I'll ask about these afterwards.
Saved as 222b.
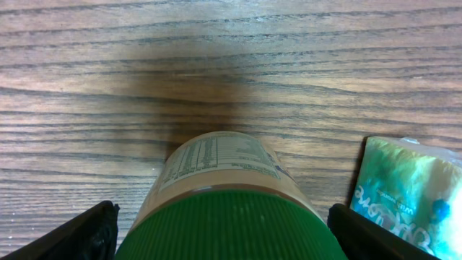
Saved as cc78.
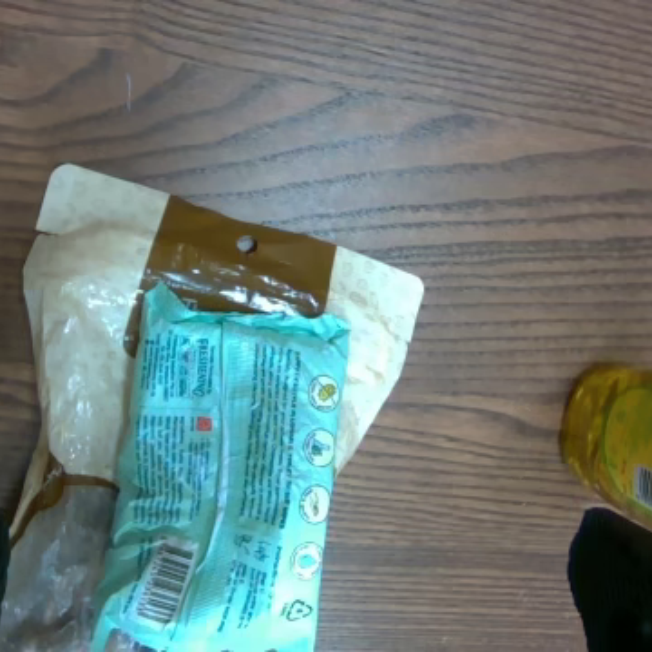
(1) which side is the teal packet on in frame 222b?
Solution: Right.
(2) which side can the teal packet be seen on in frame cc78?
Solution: Left.
